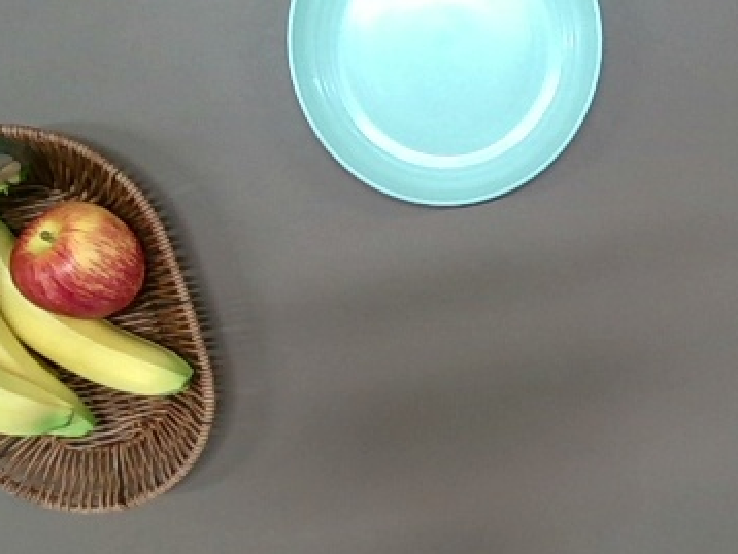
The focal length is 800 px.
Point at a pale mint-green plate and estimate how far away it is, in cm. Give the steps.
Location: (446, 40)
Edges: (289, 16), (601, 64)
Size in the image = √((601 - 289)² + (64 - 16)²) = 316 px
Physical size ≈ 19.8 cm
Distance from the camera = focal length × physical size / size in the image = 800 × 19.8 / 316 = 50.1 cm
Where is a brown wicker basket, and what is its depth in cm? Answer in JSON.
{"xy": [108, 462], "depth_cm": 58.9}
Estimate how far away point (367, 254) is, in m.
0.562
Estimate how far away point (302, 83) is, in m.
0.505
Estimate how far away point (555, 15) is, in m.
0.509
